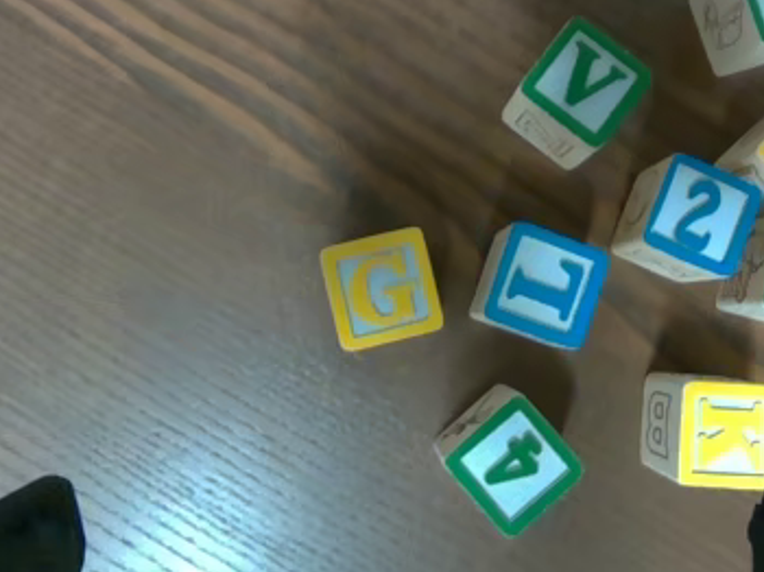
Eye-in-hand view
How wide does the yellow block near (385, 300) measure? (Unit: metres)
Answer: 0.030 metres.
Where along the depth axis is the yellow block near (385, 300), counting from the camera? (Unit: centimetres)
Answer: 20.1 centimetres.
